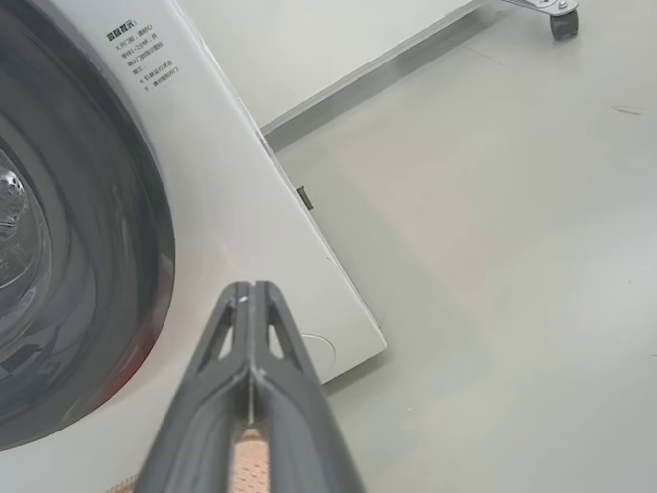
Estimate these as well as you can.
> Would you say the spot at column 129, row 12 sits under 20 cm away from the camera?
no
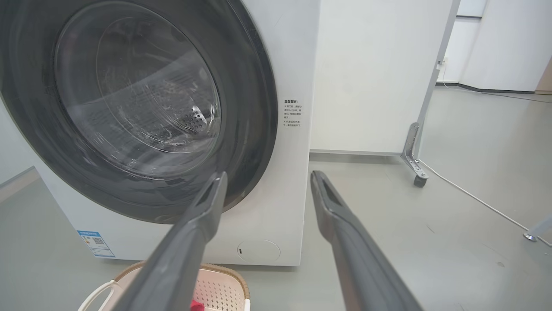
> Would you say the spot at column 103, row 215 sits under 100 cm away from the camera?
yes
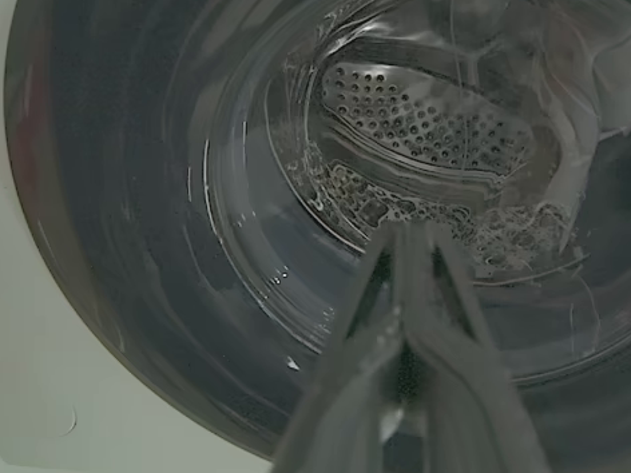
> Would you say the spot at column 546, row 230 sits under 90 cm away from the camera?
yes
